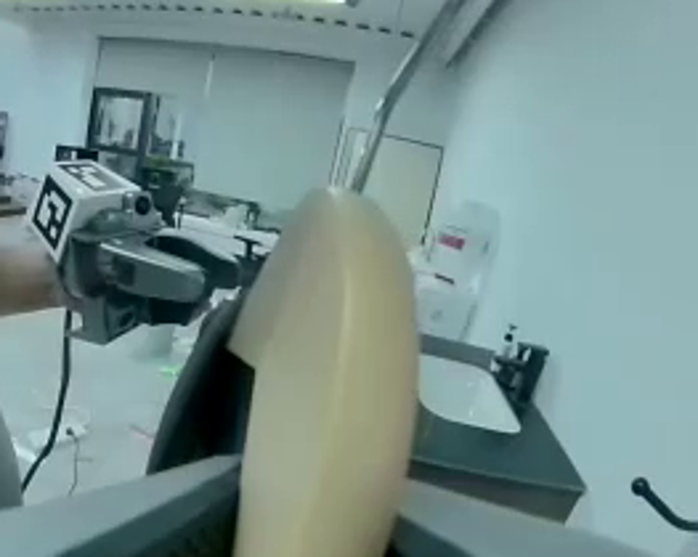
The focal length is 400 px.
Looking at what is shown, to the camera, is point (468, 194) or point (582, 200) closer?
point (582, 200)

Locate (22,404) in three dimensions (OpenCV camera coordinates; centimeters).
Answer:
(-150.6, 63.2, 147.9)

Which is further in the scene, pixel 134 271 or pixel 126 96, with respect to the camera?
pixel 126 96

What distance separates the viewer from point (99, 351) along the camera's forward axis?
212.6 cm

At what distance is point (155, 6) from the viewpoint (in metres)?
3.74

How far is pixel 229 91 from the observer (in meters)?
4.15

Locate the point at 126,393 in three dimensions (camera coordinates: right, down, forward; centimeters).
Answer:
(-114.1, 62.5, 185.8)

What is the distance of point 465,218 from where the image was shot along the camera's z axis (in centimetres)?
207.0

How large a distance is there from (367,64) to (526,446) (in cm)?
403.3

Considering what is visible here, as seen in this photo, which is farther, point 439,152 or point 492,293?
point 439,152

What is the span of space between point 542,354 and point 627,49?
1.01 metres

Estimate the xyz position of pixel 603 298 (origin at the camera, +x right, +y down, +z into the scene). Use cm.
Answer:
(72.2, 6.2, 107.9)

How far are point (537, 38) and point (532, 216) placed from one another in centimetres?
102.7

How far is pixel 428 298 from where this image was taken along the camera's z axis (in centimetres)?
213.2

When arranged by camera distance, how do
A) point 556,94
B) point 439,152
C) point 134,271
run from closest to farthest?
point 134,271
point 556,94
point 439,152

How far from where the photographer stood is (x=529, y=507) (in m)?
0.88

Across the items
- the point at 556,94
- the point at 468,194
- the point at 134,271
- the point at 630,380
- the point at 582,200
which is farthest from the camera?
the point at 468,194

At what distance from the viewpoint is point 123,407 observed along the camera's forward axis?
5.764 feet

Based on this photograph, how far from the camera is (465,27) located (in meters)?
3.05

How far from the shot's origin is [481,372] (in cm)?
139.8

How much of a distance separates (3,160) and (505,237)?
6.22m

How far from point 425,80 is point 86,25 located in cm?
430.0

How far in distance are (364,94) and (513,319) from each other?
323.5cm
